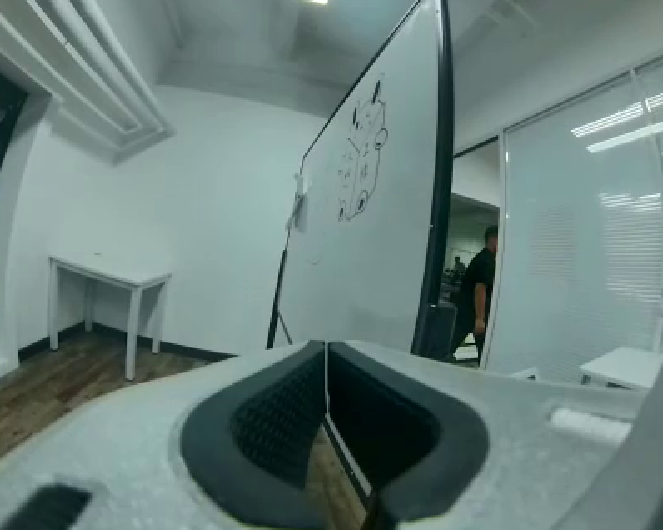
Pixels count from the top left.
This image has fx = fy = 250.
pixel [125, 302] depth from viewpoint: 1.98m
front-most of pixel [493, 100], pixel [324, 45]: Pixel [493, 100]
depth to pixel [515, 322]: 1.56m
sensor-to-pixel [249, 172] distance: 2.15m
